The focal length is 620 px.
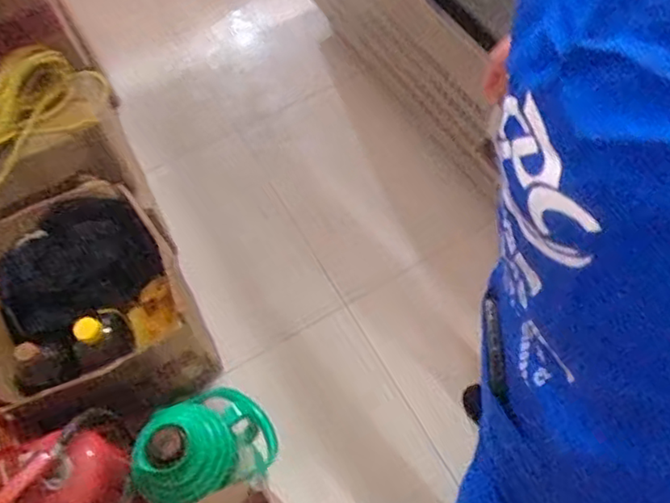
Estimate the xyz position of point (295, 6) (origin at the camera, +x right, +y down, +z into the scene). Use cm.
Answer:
(-11.4, -71.9, 176.9)

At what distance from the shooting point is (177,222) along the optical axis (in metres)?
1.51

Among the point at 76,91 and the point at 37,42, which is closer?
the point at 37,42

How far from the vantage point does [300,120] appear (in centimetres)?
194.5

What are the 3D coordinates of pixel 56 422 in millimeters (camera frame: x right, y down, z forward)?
(-479, 293, 1128)

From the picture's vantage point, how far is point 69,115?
1.26 metres

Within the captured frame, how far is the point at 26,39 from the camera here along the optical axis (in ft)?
3.62

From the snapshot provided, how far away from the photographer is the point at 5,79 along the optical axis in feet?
3.54

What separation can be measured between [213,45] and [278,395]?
0.92m

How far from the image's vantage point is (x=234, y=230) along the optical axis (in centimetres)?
169.2

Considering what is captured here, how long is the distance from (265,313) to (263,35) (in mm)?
817

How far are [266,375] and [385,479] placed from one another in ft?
1.19

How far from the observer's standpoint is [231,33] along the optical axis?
1657 millimetres

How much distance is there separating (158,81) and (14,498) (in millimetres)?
1042

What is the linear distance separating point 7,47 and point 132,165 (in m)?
0.40

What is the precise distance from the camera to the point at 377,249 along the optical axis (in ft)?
5.91

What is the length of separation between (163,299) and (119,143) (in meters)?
0.44

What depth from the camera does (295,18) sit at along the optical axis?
185.2 centimetres

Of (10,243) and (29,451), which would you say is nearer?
(29,451)

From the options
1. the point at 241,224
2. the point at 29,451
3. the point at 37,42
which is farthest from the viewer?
the point at 241,224

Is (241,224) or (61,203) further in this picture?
(241,224)

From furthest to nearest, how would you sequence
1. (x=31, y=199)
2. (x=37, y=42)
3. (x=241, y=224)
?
(x=241, y=224)
(x=31, y=199)
(x=37, y=42)

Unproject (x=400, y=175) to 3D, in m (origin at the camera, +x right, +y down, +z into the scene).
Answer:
(0.202, -0.233, 1.860)
